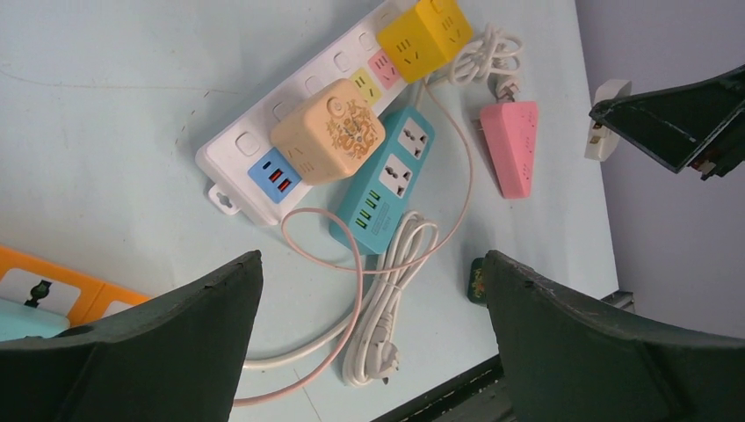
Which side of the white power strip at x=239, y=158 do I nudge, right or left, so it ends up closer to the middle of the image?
left
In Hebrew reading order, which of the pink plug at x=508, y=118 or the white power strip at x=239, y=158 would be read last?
the white power strip
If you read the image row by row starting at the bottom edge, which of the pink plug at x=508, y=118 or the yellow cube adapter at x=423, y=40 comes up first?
the pink plug
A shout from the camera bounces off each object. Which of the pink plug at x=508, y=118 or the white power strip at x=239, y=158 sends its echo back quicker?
the white power strip
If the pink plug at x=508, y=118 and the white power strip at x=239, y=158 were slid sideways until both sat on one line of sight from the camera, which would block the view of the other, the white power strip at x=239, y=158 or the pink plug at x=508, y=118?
the white power strip
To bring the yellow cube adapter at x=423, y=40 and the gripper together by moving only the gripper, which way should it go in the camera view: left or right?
right
